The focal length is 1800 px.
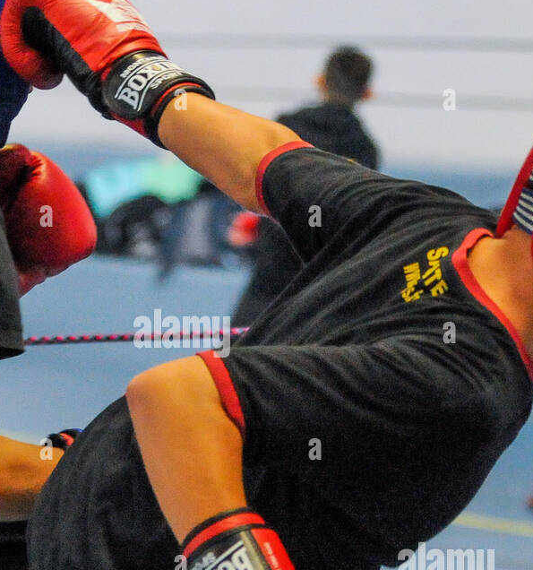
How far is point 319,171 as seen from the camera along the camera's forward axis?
2386 mm

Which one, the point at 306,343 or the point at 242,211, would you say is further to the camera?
the point at 242,211

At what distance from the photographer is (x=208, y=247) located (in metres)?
10.7

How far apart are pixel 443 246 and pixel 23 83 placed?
644 millimetres

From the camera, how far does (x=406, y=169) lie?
38.9 feet

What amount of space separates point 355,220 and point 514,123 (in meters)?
9.38

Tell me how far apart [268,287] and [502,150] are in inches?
201

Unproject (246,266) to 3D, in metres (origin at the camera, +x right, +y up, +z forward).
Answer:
(-0.11, 0.11, 10.43)

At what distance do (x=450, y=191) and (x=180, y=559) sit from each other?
63 centimetres

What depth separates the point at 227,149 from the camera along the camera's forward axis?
2405 millimetres

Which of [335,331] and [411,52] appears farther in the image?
[411,52]

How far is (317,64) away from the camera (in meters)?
12.7

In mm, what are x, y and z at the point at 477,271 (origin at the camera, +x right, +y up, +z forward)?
(255, 16, 2192)

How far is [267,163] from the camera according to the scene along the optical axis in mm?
2395

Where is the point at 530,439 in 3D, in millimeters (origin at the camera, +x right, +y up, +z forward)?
(1315, -771, 8990)

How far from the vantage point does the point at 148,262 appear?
10.8 meters

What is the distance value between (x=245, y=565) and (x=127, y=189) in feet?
30.5

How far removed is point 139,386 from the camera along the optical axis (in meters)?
1.98

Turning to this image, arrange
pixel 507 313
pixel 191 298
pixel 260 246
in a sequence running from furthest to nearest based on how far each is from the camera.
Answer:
pixel 191 298, pixel 260 246, pixel 507 313

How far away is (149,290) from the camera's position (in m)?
10.3

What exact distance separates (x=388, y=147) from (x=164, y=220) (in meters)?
1.95

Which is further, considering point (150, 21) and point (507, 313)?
point (150, 21)

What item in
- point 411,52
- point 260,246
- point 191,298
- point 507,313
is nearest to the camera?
point 507,313
